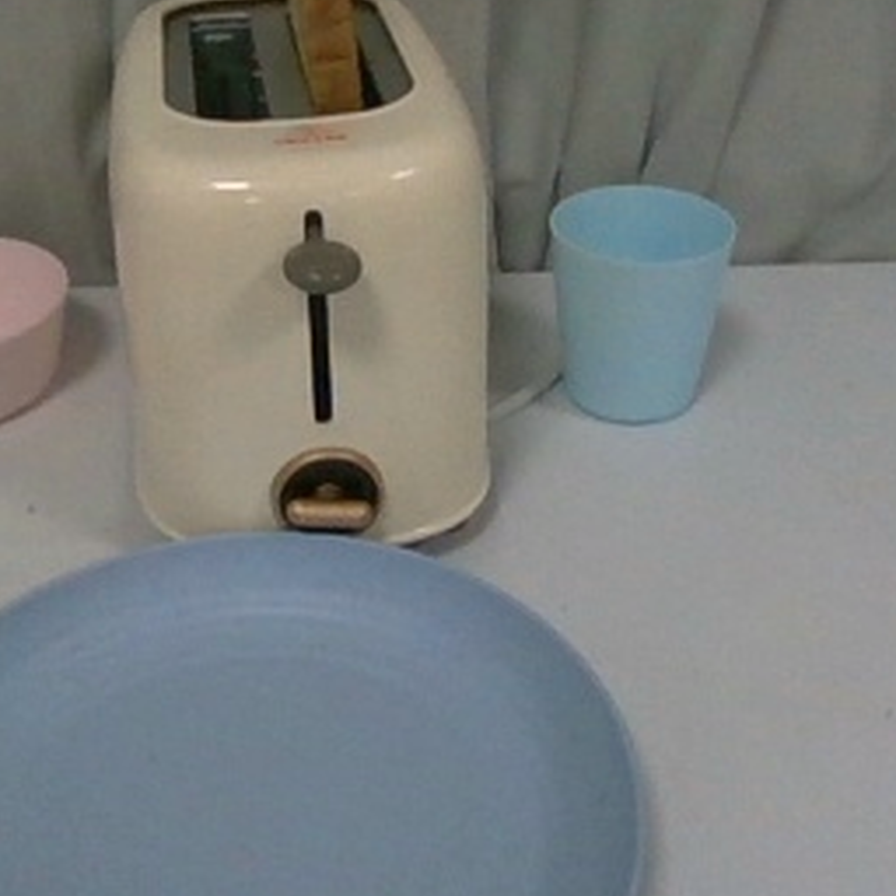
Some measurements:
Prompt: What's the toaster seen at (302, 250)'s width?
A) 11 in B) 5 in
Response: B

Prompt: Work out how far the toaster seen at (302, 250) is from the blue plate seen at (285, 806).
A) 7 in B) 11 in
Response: A

